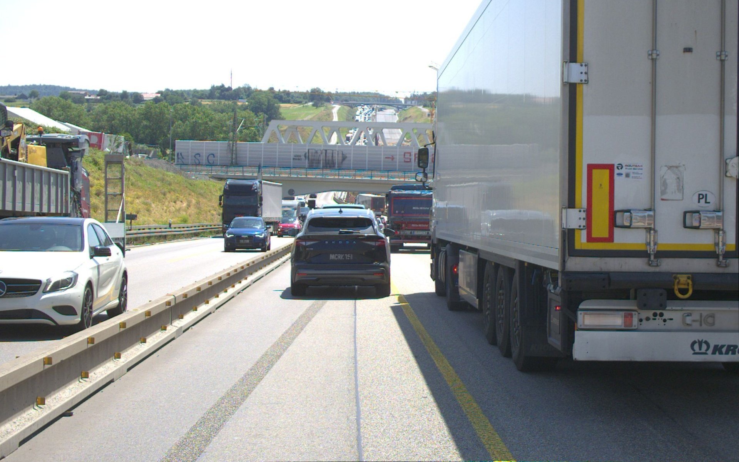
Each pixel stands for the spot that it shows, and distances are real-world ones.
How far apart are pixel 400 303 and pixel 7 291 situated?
778 centimetres

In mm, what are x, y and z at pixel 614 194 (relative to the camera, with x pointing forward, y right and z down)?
(9042, 1694, -215)

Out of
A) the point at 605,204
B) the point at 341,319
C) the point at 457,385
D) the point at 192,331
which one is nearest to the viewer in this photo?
the point at 605,204

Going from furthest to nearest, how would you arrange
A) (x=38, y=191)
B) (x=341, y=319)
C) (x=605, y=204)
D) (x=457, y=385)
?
(x=38, y=191)
(x=341, y=319)
(x=457, y=385)
(x=605, y=204)

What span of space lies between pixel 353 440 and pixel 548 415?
1.89 meters

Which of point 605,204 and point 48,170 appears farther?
point 48,170

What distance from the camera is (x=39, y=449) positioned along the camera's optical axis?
8331 millimetres

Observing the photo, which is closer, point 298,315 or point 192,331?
point 192,331

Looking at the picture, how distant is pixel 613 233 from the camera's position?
9.05m

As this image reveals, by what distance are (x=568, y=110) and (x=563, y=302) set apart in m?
2.44

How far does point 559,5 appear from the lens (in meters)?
10.2

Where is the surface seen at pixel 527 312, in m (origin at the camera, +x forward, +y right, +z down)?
(13.00, 1.58, 0.84)

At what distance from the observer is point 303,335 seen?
1611 centimetres

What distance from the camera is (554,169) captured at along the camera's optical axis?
10468 millimetres

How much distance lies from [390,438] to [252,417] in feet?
4.11

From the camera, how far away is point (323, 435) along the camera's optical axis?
8.98 m

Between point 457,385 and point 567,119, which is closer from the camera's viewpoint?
point 567,119

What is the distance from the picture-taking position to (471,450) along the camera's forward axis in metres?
8.43

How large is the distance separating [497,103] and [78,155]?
68.7 ft

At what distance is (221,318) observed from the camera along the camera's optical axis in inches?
756

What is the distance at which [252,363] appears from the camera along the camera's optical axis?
13099mm

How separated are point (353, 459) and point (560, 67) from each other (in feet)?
12.2

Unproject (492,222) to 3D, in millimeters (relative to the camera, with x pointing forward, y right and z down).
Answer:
(15300, 1461, -43)
